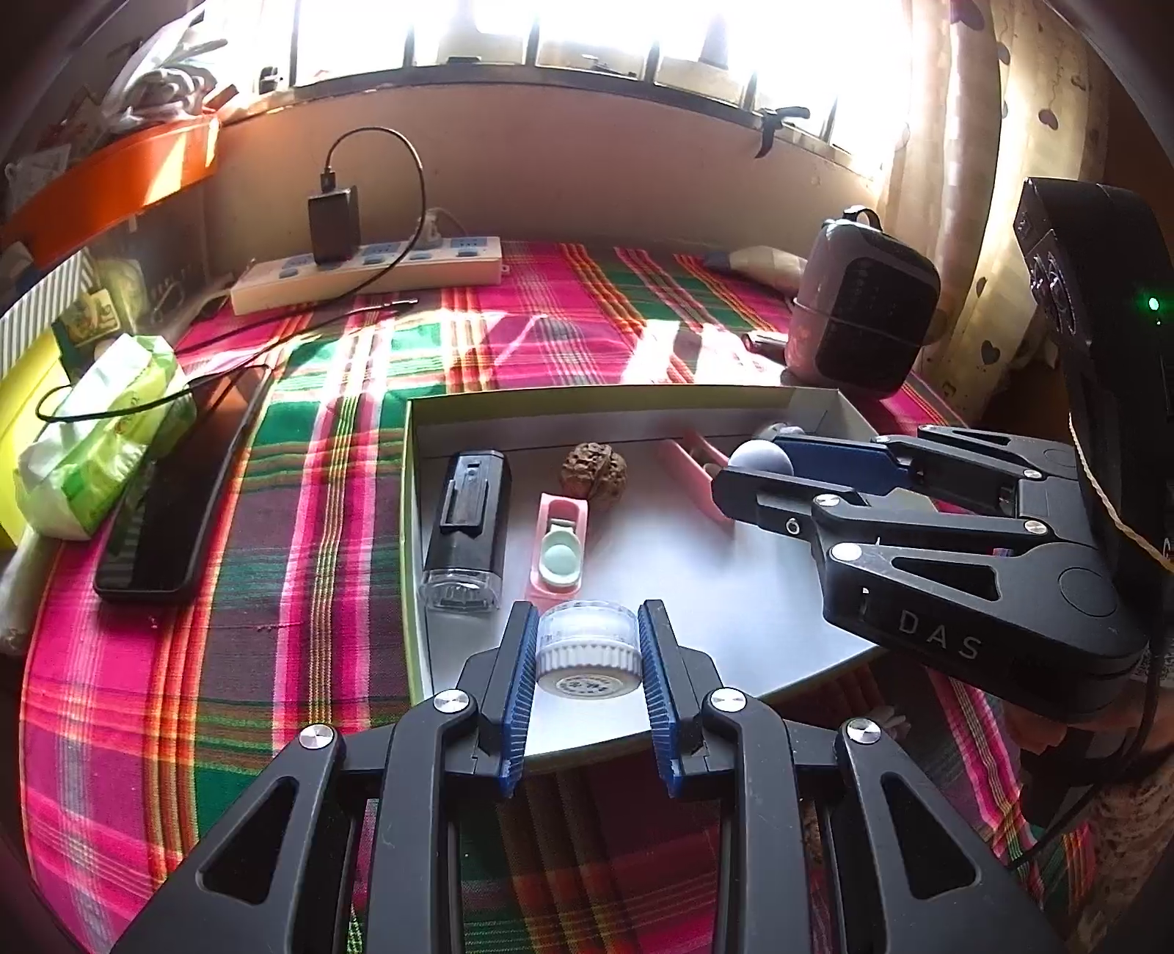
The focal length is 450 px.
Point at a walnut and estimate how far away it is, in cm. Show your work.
Pixel: (593, 470)
Edge pixels: (561, 467), (626, 476)
Apparent size = sqrt((626 - 561)^2 + (476 - 467)^2) = 66 px
Real size: about 2.7 cm
Depth = focal length * real size / apparent size = 450 * 2.7 / 66 = 18.4 cm
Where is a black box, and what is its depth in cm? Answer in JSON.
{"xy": [468, 530], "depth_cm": 15.1}
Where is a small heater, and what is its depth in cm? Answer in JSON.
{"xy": [859, 309], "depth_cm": 25.1}
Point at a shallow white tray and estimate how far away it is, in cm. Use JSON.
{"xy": [734, 617], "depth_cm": 16.8}
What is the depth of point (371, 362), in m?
0.250
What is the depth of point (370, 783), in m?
0.064
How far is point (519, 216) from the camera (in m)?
0.449
